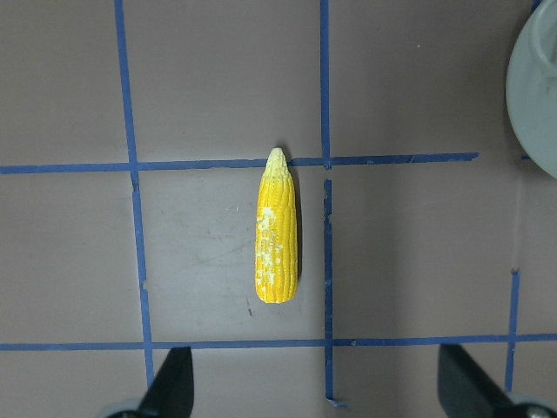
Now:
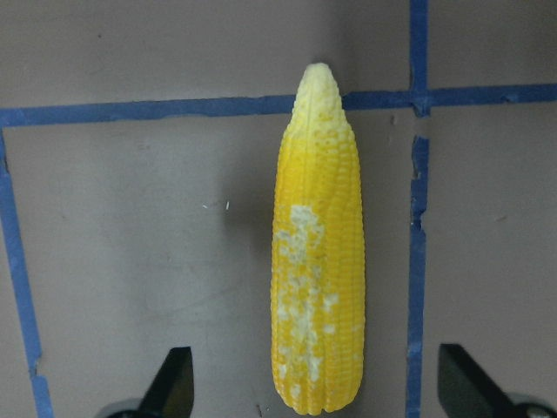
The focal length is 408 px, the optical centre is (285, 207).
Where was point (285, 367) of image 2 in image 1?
[259, 279]
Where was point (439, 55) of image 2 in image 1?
[333, 142]
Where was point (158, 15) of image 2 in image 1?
[210, 124]
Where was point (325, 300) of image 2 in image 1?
[276, 248]
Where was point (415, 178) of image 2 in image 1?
[325, 198]
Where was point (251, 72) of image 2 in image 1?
[250, 148]
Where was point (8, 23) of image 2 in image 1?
[145, 126]
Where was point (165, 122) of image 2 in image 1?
[210, 170]
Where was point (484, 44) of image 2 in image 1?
[354, 138]
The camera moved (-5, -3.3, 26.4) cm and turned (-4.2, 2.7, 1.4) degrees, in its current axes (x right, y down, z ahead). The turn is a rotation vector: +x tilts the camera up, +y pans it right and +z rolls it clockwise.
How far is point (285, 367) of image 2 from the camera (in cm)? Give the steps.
Match in image 1: (259, 279)
Lens distortion: small
Corrected for the turn = (259, 279) rotated by (4.2, -2.7, -1.4) degrees = (241, 250)
Parallax in y = 250 - 367 = -117 px
Pixels from centre = 250 - 207 = 43 px
Depth = (focal length · move down - pixels from centre · move ahead) / parallax = (408 · (-3.3) - 43 · 26.4) / (-117) = (-1346.4 - 1135.2) / (-117) = -2481.6 / (-117) = 21.2 cm
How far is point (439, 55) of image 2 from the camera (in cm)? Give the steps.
Match in image 1: (333, 142)
Lens distortion: small
Corrected for the turn = (333, 142) rotated by (4.2, -2.7, -1.4) degrees = (312, 110)
Parallax in x = 312 - 439 = -127 px
Pixels from centre = 312 - 285 = 27 px
Depth = (focal length · move right - pixels from centre · move ahead) / parallax = (408 · (-5) - 27 · 26.4) / (-127) = (-2040 - 712.8) / (-127) = -2752.8 / (-127) = 21.7 cm
